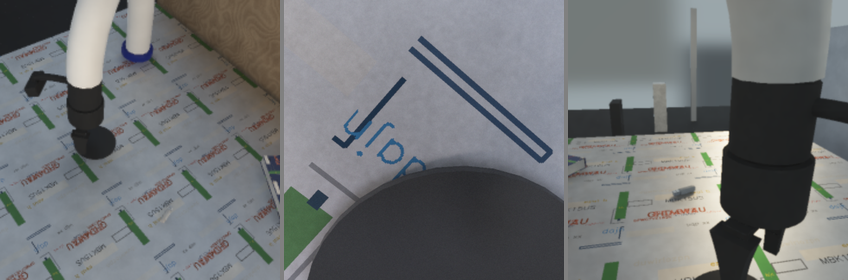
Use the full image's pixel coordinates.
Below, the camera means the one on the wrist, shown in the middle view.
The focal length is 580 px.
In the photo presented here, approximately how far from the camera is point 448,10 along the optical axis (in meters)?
0.16

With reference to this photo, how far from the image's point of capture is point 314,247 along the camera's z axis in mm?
182

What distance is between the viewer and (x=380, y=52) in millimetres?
162

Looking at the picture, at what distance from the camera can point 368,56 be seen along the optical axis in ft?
0.53

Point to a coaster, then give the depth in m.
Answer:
(458, 255), 0.181 m

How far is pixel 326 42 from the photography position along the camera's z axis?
0.527ft

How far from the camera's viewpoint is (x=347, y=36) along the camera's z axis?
161mm
